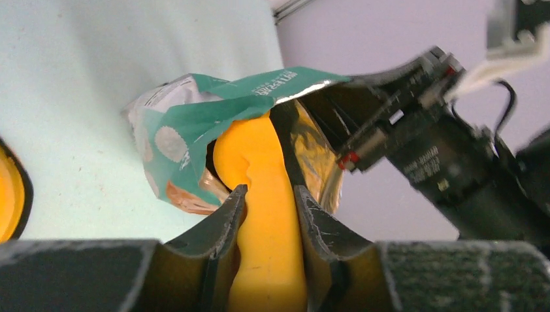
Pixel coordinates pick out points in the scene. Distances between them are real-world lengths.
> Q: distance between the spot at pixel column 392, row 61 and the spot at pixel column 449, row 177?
Roughly 65.8 cm.
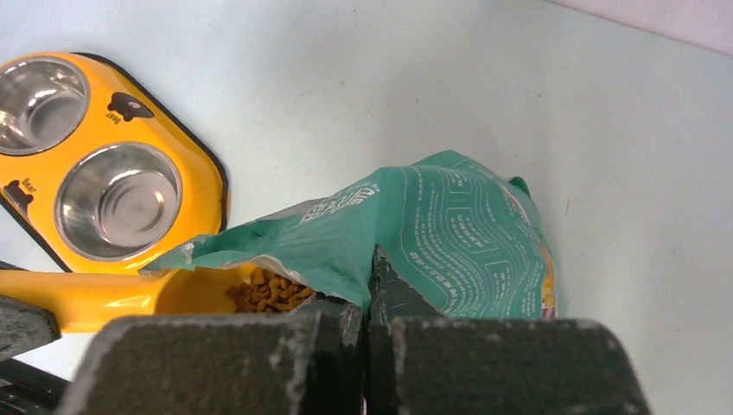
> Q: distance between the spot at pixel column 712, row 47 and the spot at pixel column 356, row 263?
Roughly 71.5 cm.
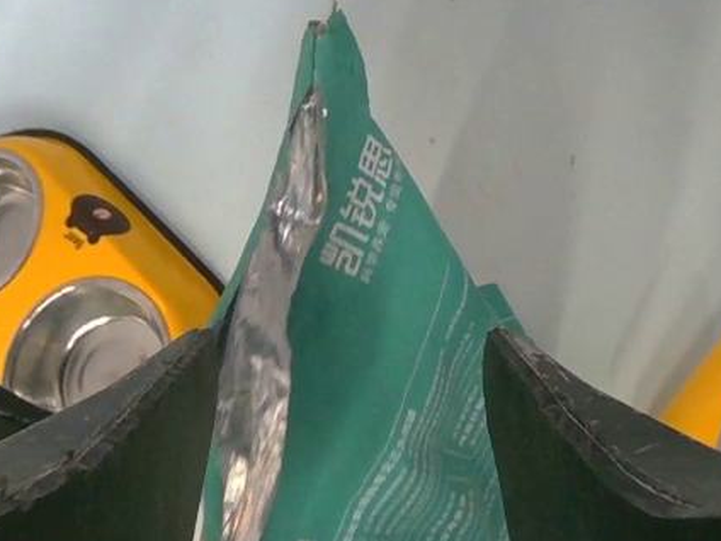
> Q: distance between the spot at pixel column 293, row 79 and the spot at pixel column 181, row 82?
Roughly 10.3 cm.
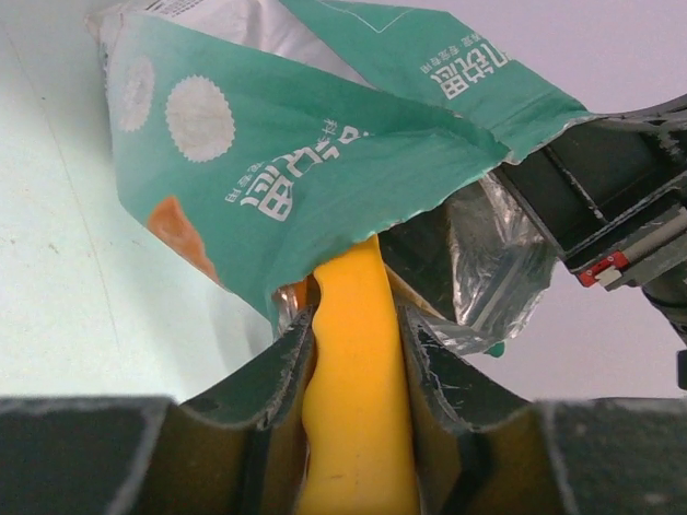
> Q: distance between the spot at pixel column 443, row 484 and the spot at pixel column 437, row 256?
Roughly 15.9 cm.
